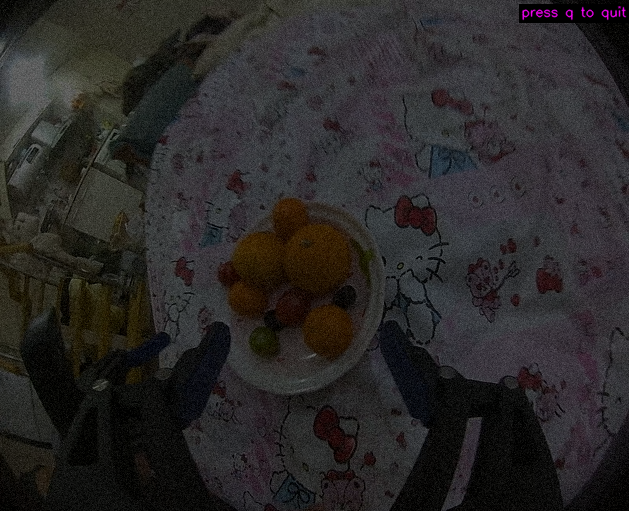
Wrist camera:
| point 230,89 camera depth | 448 mm |
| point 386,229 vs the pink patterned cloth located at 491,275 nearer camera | the pink patterned cloth located at 491,275 |
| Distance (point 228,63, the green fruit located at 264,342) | 673 mm |
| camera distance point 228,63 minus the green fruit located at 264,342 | 230 mm |
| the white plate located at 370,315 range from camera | 187 mm |
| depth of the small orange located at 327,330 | 188 mm |
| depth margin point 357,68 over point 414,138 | 61 mm |
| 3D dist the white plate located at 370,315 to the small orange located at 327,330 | 36 mm |
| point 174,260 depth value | 349 mm |
